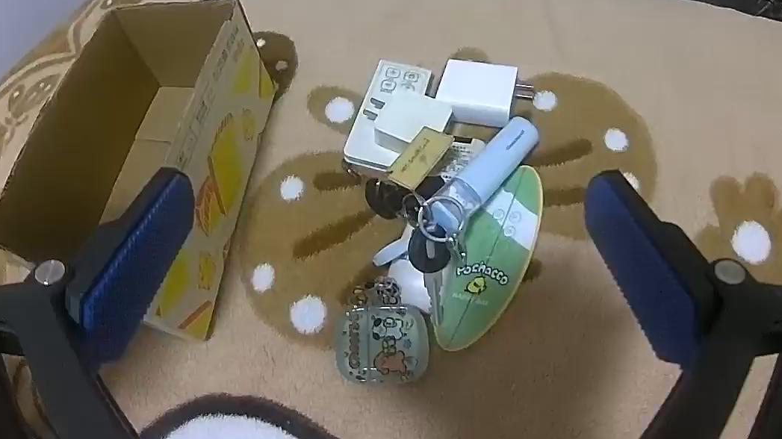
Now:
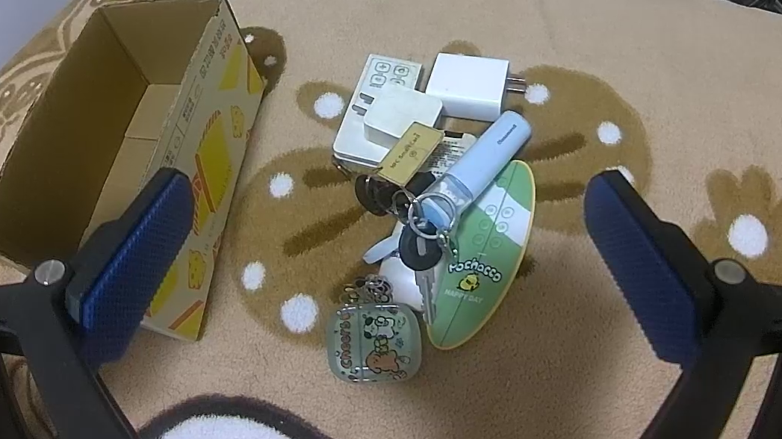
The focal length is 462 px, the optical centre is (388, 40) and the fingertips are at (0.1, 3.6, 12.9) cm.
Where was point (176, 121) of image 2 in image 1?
[190, 123]
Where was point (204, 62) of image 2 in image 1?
[217, 65]
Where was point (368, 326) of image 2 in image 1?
[376, 327]
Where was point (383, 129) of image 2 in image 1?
[393, 134]
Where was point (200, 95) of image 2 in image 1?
[213, 98]
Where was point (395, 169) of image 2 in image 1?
[405, 173]
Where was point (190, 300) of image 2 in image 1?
[199, 301]
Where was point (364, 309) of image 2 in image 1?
[372, 310]
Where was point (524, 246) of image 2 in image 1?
[531, 250]
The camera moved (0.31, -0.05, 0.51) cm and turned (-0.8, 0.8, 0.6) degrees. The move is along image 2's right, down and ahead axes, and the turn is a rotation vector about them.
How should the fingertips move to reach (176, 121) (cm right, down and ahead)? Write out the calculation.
Same point in image 1: (190, 123)
Lens distortion: too large to triangulate
Estimated depth ≈ 26.6 cm
Right of the camera ≈ -13.3 cm
Down from the camera ≈ 5.1 cm
Offset = (right, down, depth) - fingertips = (-13.3, 5.1, 26.6) - (0.1, 3.6, 12.9) = (-13.4, 1.5, 13.7) cm
Between the fingers? no
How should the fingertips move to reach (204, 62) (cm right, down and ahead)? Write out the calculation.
Same point in image 1: (217, 65)
Lens distortion: small
Corrected for the turn = (217, 65) rotated by (0.8, -0.8, -0.6) degrees = (210, 60)
Parallax in x = 210 - 204 = 6 px, too small to triangulate
Estimated depth ≈ 30.5 cm
Right of the camera ≈ -12.9 cm
Down from the camera ≈ 1.5 cm
Offset = (right, down, depth) - fingertips = (-12.9, 1.5, 30.5) - (0.1, 3.6, 12.9) = (-13.0, -2.1, 17.6) cm
Between the fingers? no
